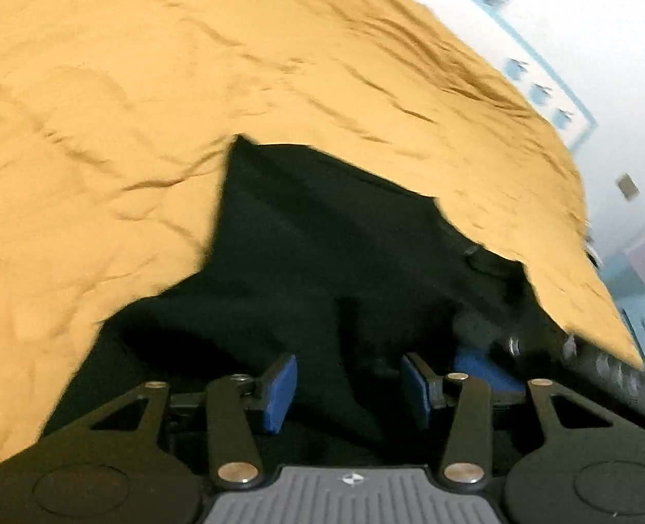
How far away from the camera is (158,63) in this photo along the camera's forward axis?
0.329m

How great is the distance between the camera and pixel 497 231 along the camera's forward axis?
0.628 metres

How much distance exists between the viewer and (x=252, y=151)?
0.301 meters

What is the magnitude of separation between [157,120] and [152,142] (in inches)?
1.20

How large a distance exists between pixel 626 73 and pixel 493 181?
1543 mm

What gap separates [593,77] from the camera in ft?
4.849

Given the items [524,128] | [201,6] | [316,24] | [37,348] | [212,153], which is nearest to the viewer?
[37,348]

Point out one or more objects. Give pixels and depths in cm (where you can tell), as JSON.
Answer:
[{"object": "yellow bedcover", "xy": [144, 106], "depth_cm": 28.2}, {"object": "black garment", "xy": [350, 245]}]

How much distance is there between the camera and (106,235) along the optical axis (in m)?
0.198

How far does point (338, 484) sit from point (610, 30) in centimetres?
230.1

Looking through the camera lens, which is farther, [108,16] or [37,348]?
[108,16]

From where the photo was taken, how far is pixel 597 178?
5.748 ft

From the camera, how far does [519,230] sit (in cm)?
72.6

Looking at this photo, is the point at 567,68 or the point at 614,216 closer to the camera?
the point at 567,68

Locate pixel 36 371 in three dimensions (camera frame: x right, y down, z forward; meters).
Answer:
(-0.130, 0.047, 0.131)

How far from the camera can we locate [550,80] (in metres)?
1.563

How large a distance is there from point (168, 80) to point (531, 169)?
1.381 meters

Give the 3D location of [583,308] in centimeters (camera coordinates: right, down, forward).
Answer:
(56.2, 10.0, 68.8)
